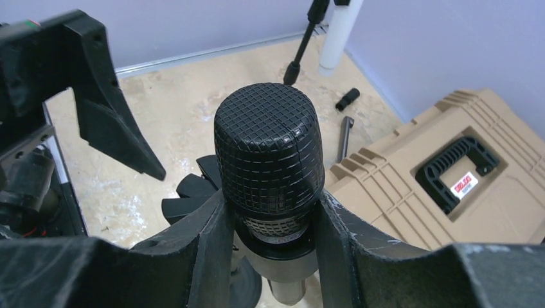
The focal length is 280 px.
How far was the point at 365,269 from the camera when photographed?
0.07 metres

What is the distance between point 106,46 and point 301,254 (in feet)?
0.59

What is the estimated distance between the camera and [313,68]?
0.72 metres

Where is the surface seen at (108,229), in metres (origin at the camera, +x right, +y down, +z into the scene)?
(-0.266, 0.113, 0.436)

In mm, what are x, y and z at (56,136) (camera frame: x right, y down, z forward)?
(-386, -38, 480)

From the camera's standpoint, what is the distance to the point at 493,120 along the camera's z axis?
0.45 metres

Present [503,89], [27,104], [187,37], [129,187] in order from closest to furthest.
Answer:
[27,104] → [129,187] → [503,89] → [187,37]

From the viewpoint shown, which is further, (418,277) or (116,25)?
(116,25)

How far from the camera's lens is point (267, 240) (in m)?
0.13

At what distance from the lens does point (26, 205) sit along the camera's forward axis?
31.9 centimetres

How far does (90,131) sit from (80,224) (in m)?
0.29

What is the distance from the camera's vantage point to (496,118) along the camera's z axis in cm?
45.4

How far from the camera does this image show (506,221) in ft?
1.18

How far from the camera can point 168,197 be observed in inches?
18.96

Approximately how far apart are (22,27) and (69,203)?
374mm

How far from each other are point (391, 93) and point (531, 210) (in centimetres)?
43.8

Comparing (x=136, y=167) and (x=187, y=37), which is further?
(x=187, y=37)
